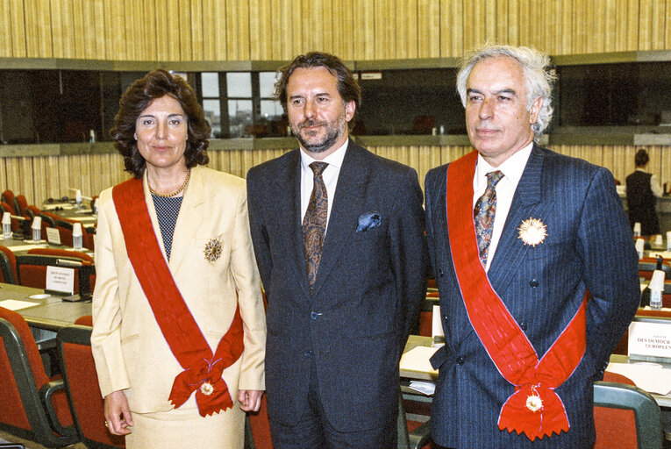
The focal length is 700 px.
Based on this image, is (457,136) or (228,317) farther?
(457,136)

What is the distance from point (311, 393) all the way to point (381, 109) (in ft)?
39.7

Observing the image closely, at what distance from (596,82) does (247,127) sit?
6.68 metres

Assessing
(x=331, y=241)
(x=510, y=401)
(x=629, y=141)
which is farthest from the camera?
(x=629, y=141)

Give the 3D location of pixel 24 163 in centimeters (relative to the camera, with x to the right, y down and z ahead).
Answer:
(-570, -112, 1288)

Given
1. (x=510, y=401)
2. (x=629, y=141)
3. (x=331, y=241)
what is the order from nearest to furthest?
1. (x=510, y=401)
2. (x=331, y=241)
3. (x=629, y=141)

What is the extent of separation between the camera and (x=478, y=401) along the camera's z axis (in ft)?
6.58

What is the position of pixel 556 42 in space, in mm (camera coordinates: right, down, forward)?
(4129, -3400, 13156)

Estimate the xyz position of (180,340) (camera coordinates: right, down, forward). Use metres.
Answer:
(-0.53, 0.40, 2.40)

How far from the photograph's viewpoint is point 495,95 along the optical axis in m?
2.07

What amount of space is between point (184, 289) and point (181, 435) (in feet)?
1.64

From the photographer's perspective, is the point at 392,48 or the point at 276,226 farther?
the point at 392,48

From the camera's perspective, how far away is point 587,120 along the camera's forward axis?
12.7 m

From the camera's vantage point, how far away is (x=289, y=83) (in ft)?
8.32

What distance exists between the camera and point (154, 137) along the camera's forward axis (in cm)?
248

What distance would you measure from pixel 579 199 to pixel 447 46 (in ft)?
41.0

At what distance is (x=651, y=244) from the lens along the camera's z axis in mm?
7805

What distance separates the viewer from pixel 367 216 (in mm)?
2346

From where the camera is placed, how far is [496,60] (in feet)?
6.82

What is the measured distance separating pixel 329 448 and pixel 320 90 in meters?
1.22

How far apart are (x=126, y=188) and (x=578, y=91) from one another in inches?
460

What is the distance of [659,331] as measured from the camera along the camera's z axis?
334 cm

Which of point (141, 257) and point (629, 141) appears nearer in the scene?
point (141, 257)
